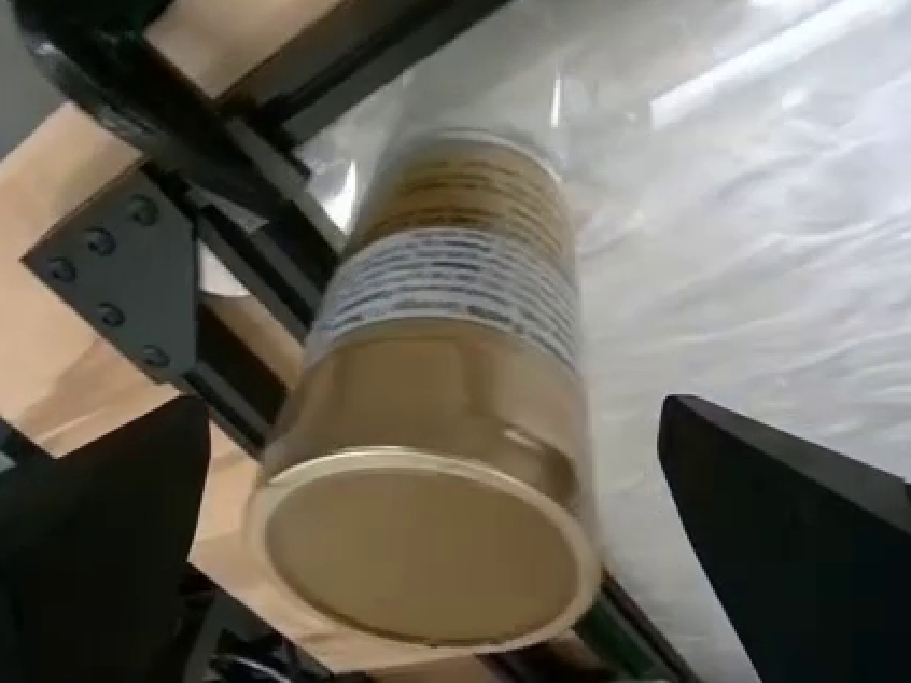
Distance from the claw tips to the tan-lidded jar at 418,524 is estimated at 0.016 m.
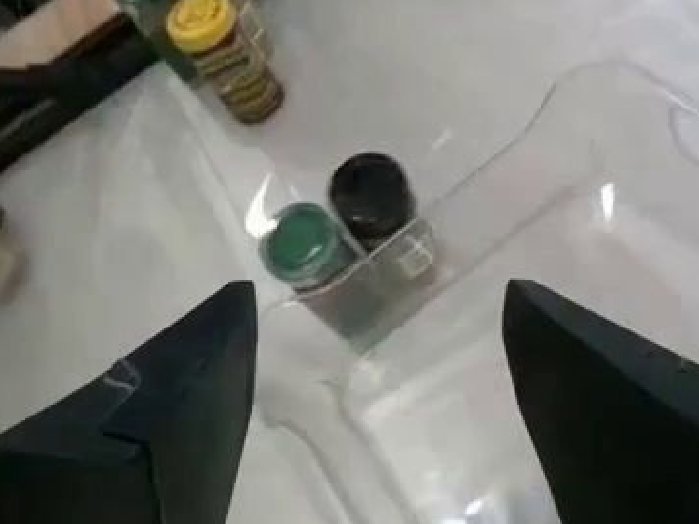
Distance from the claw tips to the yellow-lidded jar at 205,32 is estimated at 0.368 m.
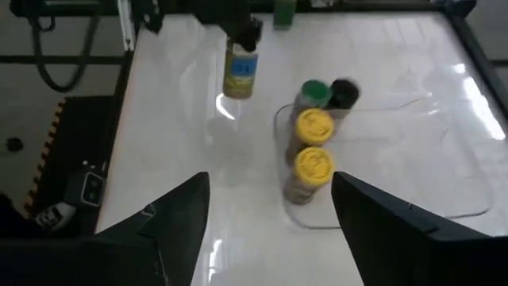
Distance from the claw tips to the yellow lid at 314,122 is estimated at 0.248 m.
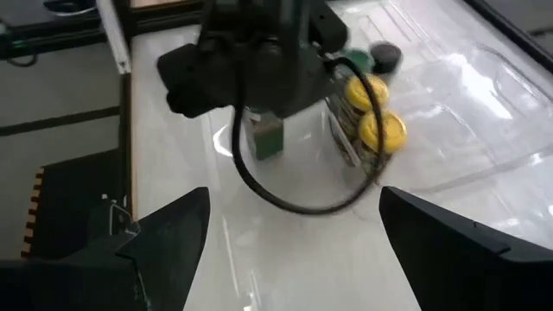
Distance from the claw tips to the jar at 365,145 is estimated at 0.219 m.
